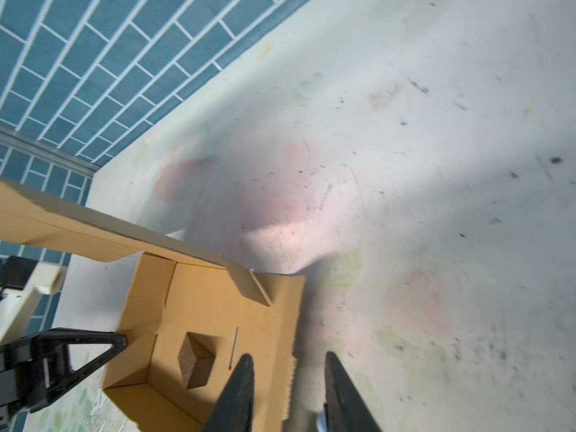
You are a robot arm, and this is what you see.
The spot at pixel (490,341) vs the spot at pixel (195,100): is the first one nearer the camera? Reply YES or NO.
YES
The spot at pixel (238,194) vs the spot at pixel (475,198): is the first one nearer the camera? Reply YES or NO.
NO
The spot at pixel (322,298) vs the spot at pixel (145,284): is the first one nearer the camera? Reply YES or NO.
YES
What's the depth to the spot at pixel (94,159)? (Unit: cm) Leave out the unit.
73.5
